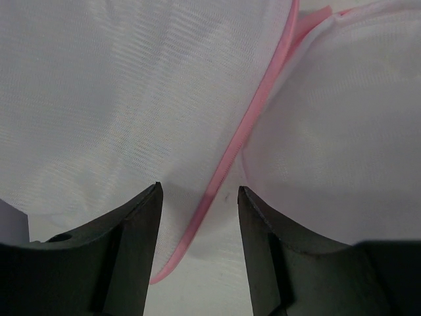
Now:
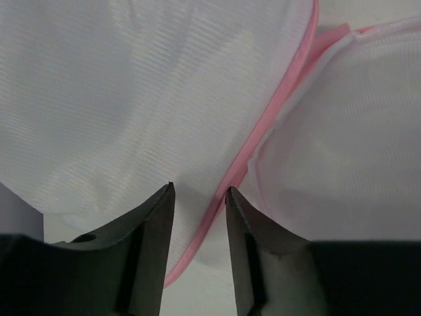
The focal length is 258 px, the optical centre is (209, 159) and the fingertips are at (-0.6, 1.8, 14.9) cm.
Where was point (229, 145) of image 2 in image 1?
[219, 137]
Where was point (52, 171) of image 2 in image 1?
[37, 172]
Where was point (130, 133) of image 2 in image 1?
[115, 130]
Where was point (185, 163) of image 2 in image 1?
[175, 158]
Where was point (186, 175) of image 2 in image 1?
[176, 170]
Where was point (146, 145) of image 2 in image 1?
[132, 141]
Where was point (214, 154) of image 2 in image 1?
[204, 147]
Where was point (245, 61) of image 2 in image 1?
[229, 52]
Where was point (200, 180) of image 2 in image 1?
[190, 175]
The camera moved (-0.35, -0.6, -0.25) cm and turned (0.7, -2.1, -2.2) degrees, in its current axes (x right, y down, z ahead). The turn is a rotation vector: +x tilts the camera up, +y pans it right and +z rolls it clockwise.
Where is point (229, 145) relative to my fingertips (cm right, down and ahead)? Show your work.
Same point in image 1: (219, 137)
Lens distortion: too large to triangulate
Depth ≈ 13.6 cm
Right of the camera = (x - centre x) × depth / focal length = (229 - 209) × 13.6 / 258 = 1.1 cm
Down from the camera = (y - centre y) × depth / focal length = (145 - 159) × 13.6 / 258 = -0.7 cm
From the fingertips = (right, down, depth) - fingertips = (1.1, -0.7, 13.6) - (-0.6, 1.8, 14.9) = (1.7, -2.5, -1.3) cm
Would the fingertips close on that exact spot? no
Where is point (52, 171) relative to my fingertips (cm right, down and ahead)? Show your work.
Same point in image 1: (37, 172)
Lens distortion: small
Without the rotation = (37, 172) rotated by (-0.7, 2.1, 2.2) degrees = (50, 169)
Shift in x = 50 - 52 = -2 px, too small to triangulate
Depth ≈ 15.3 cm
Right of the camera = (x - centre x) × depth / focal length = (52 - 209) × 15.3 / 258 = -9.3 cm
Down from the camera = (y - centre y) × depth / focal length = (171 - 159) × 15.3 / 258 = 0.7 cm
From the fingertips = (right, down, depth) - fingertips = (-9.3, 0.7, 15.3) - (-0.6, 1.8, 14.9) = (-8.7, -1.1, 0.4) cm
Would the fingertips close on that exact spot? no
